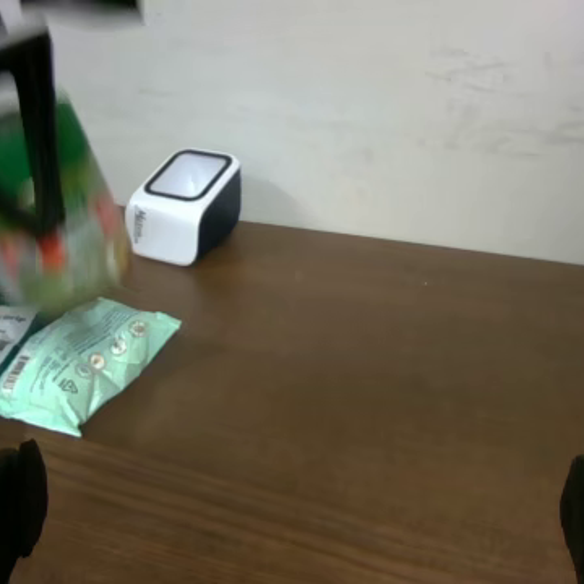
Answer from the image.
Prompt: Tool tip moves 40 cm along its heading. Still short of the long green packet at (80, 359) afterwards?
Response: No.

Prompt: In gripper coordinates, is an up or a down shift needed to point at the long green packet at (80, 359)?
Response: Down.

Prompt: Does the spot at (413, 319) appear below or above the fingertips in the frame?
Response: Above.

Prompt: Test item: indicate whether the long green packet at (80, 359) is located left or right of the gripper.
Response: left

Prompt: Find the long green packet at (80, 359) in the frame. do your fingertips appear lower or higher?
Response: Lower.

